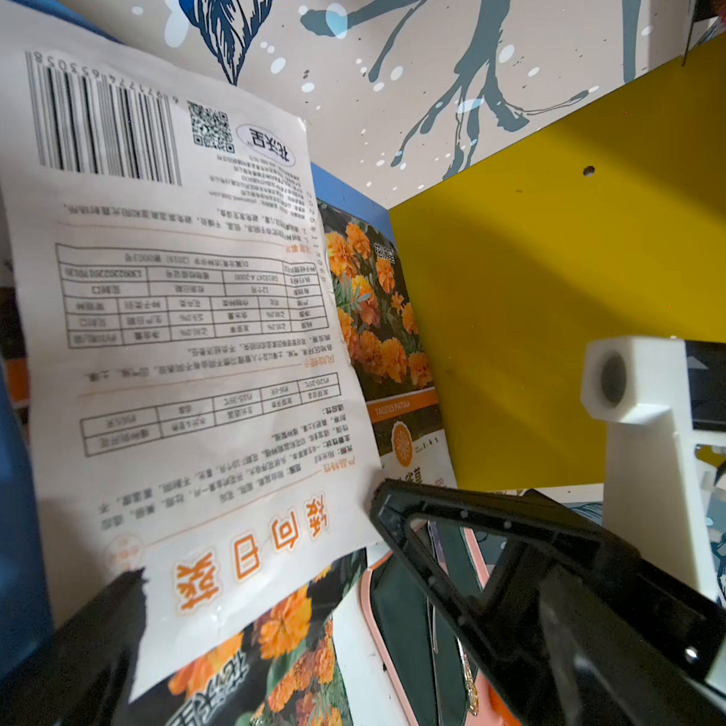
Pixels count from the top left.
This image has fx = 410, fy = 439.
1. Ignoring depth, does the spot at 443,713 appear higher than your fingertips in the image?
No.
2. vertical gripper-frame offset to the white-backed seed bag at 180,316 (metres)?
0.040m up in the tool frame.
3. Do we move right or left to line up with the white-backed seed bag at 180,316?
The white-backed seed bag at 180,316? left.
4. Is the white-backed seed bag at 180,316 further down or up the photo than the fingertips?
In the photo, the white-backed seed bag at 180,316 appears further up.
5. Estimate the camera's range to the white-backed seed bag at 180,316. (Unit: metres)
Roughly 0.128m.
